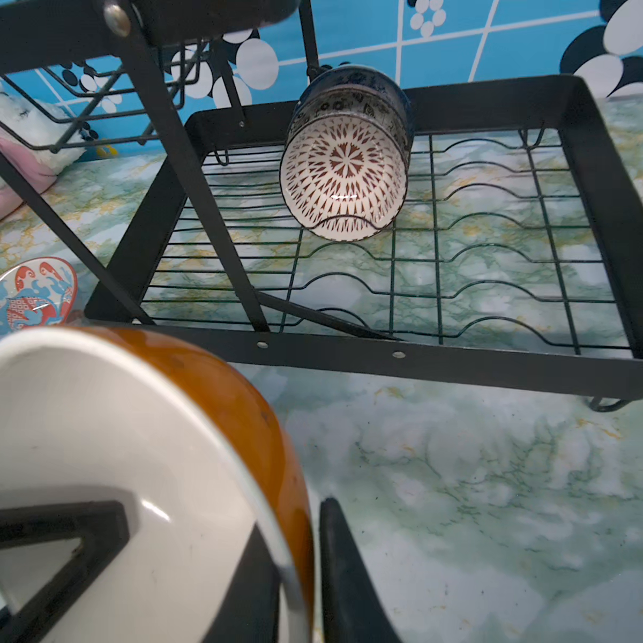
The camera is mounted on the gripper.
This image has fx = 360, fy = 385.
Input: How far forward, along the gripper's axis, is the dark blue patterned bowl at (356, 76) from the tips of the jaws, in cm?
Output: Something like 30.6 centimeters.
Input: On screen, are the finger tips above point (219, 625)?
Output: Yes.
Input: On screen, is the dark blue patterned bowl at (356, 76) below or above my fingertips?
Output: In the photo, the dark blue patterned bowl at (356, 76) is above the fingertips.
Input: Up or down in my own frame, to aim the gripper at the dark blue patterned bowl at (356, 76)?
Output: Move the gripper up.
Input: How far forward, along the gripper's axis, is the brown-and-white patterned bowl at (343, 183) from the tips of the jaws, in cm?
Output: Something like 29.6 centimeters.
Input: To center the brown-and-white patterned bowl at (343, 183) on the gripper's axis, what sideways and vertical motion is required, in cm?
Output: It's 4.8 centimeters right and 4.0 centimeters up.
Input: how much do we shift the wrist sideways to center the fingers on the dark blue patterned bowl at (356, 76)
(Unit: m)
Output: Looks like 0.055 meters right.
